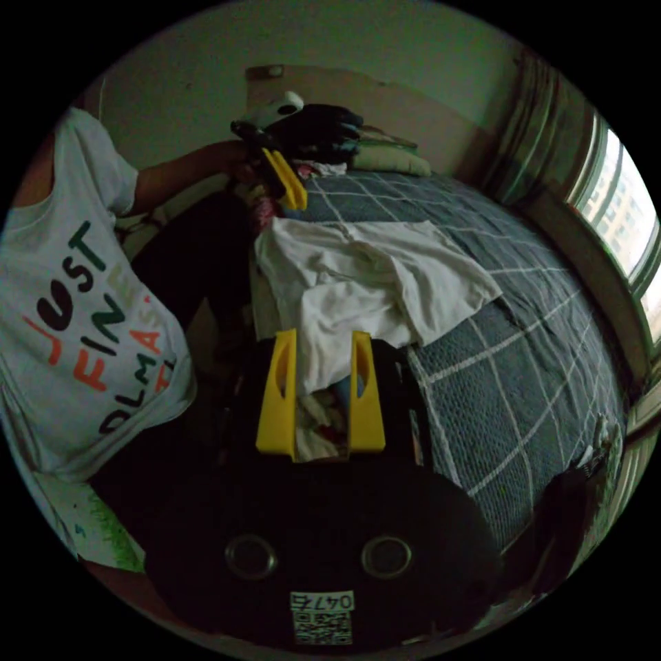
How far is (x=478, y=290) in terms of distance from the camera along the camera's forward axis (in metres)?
0.43

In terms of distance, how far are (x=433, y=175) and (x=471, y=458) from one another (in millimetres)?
1927

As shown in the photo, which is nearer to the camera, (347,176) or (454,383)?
(454,383)

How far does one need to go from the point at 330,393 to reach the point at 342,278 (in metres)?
0.22

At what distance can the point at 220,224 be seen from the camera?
0.43 m

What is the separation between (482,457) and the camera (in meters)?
0.25

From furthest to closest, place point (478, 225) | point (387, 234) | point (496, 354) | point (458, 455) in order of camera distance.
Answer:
point (478, 225) → point (387, 234) → point (496, 354) → point (458, 455)

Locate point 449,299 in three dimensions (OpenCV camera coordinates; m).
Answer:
(0.280, -0.085, 0.402)

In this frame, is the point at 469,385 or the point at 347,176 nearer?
the point at 469,385

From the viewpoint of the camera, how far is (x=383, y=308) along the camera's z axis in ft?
1.14

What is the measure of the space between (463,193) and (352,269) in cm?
151.6

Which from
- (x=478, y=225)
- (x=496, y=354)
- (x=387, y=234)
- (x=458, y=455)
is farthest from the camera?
(x=478, y=225)

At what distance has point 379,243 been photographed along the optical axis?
47.4 cm

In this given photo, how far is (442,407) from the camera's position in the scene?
0.975ft

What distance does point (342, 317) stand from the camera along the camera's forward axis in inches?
12.49

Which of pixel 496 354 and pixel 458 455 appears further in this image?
pixel 496 354

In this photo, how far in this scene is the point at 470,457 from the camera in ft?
0.84

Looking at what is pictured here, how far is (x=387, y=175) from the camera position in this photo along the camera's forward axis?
2.894ft

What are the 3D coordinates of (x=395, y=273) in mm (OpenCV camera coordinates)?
(130, -126, 367)

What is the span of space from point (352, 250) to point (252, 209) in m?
0.42

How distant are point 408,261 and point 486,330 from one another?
0.26 metres

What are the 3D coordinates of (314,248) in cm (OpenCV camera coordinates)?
(-3.9, -20.0, 41.3)

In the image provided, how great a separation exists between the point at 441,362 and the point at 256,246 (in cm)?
48.9
